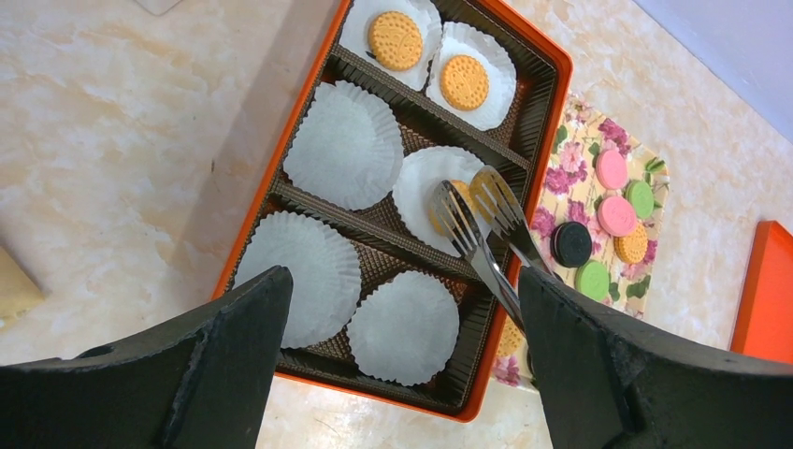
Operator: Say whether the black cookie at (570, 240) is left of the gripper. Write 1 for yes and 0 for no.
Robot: 0
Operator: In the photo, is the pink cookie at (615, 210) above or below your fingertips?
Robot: Above
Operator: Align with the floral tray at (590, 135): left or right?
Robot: Right
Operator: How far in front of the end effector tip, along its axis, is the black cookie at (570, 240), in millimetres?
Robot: 164 millimetres
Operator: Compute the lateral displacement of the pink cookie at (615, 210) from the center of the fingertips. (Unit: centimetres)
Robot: Right by 22.9 centimetres
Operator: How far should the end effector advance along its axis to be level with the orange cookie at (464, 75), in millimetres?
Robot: 252 millimetres
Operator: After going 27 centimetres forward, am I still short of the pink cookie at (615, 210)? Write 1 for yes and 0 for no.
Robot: 0
